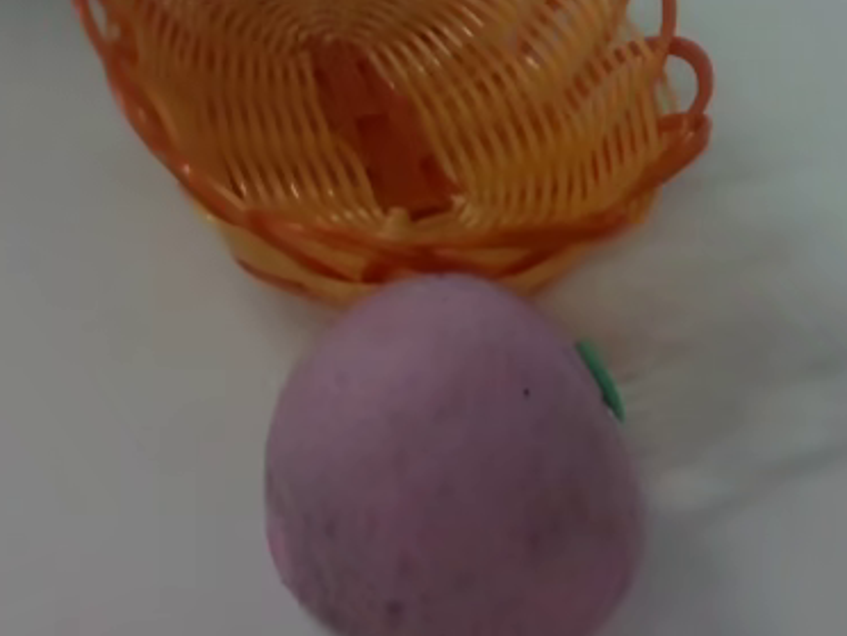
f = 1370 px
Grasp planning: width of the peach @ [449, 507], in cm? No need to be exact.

6 cm

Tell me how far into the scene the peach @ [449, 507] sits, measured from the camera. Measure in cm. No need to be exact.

21 cm

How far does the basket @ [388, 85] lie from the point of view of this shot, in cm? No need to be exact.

33 cm

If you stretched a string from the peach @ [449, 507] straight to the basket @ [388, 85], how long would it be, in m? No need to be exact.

0.14 m

